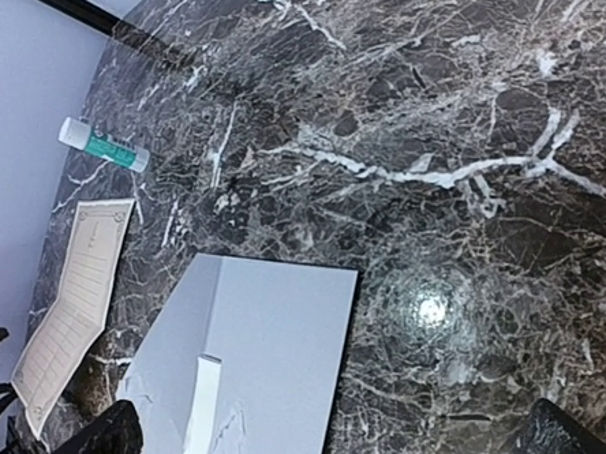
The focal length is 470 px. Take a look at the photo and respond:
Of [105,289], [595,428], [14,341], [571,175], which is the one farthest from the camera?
[14,341]

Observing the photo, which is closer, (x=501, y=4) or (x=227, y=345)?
(x=501, y=4)

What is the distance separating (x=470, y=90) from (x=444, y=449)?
0.520 ft

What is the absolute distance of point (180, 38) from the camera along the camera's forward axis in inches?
18.67

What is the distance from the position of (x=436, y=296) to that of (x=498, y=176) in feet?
0.186

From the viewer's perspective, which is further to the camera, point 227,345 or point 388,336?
point 227,345

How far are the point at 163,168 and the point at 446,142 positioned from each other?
27.7 centimetres

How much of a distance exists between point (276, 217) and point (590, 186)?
0.174m

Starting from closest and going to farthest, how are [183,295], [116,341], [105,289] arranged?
[183,295], [116,341], [105,289]

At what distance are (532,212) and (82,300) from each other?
451 millimetres

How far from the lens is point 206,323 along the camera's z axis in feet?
0.951

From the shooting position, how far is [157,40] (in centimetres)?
53.2

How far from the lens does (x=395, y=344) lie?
7.76 inches

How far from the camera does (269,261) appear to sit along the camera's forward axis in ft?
0.886

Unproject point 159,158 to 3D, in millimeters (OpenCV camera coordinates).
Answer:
(-133, -61, 415)

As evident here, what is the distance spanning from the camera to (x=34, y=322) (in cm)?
60.1

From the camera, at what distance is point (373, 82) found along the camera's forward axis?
0.814ft

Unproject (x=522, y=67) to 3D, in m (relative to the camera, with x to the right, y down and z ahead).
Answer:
(0.098, -0.071, 0.185)

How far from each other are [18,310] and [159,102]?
45.5cm

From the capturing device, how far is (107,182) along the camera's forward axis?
50.9 cm

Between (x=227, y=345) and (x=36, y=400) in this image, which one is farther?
(x=36, y=400)

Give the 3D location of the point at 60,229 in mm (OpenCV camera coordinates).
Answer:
(-343, 8, 604)

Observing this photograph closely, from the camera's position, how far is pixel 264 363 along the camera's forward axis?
246 mm
